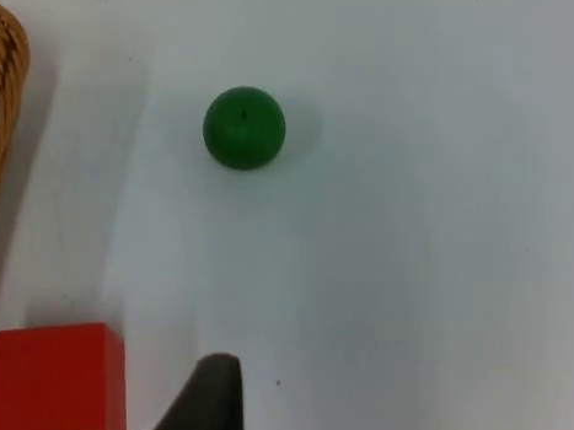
Say the depth of the point at [310, 401]. Roughly is fine.

37 cm

What's the distance to the point at [232, 402] from the camera position? Roughly is fine.

10 cm

Looking at this photo, what's the depth of the point at [71, 177]? Roughly is fine.

41 cm

Work out how far the point at [461, 132] is from the camera's viewpoint. Roughly is fine.

43 cm

